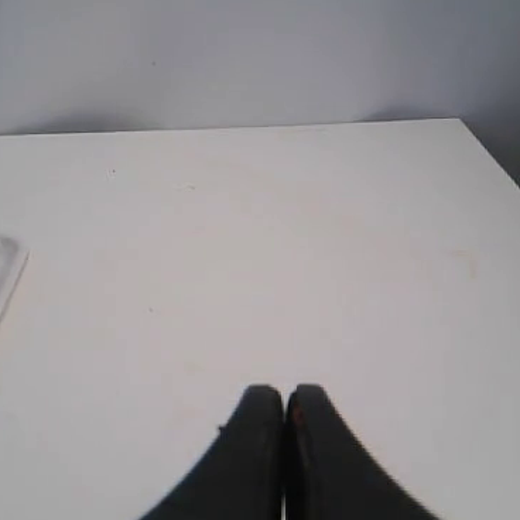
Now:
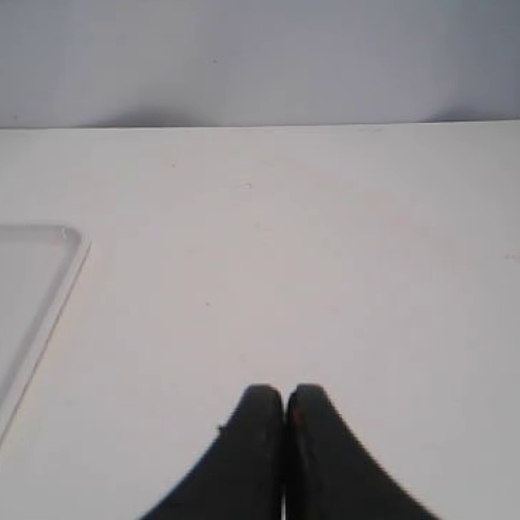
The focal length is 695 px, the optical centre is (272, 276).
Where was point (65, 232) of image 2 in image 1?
[1, 241]
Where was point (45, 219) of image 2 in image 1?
out of view
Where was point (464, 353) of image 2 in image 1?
[406, 348]
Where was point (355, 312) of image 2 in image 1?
[299, 312]
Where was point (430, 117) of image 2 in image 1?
[369, 116]
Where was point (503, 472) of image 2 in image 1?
[445, 463]
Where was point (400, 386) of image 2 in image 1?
[344, 383]
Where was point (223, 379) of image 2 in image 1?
[168, 384]
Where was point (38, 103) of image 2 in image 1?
out of view
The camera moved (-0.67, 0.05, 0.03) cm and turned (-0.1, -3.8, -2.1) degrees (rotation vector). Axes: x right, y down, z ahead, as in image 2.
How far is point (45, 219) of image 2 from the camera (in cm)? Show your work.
In image 1: out of view, so can't triangulate
Estimated depth ≈ 54.4 cm
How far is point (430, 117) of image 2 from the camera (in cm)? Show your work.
In image 1: (369, 116)
Lens distortion: small
Without the rotation = (369, 116) rotated by (0.1, 3.8, 2.1) degrees = (422, 117)
Disparity in x = 422 - 430 = -8 px, too small to triangulate
Estimated depth ≈ 71.3 cm
